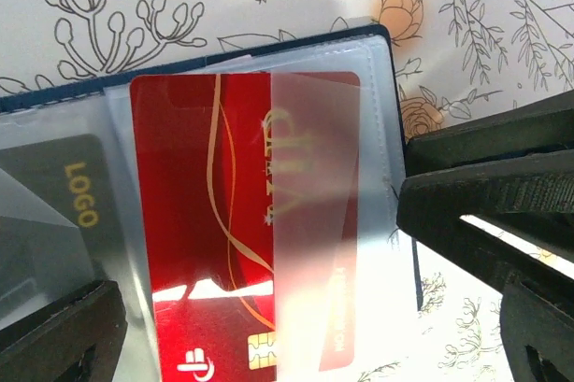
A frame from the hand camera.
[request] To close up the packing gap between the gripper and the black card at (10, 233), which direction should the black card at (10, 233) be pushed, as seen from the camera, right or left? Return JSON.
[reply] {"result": "right"}
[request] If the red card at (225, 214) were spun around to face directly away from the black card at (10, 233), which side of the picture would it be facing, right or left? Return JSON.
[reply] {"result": "right"}
